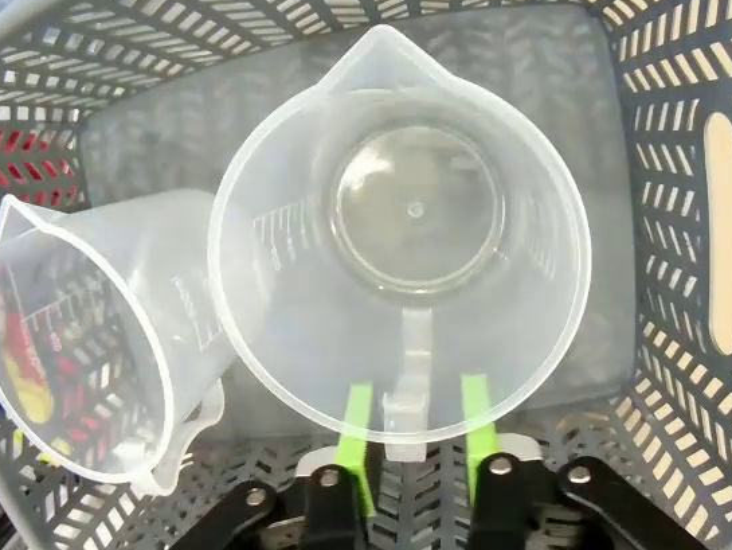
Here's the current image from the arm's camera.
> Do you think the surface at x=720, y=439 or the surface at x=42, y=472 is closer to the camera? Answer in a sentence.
Of the two, the surface at x=720, y=439 and the surface at x=42, y=472, the one nearest the camera is the surface at x=720, y=439.
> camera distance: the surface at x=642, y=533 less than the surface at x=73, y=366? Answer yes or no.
yes
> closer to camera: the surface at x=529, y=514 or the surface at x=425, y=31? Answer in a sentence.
Comparing the surface at x=529, y=514 with the surface at x=425, y=31, the nearer to the camera is the surface at x=529, y=514.
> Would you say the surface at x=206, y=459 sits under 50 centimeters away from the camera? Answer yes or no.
yes
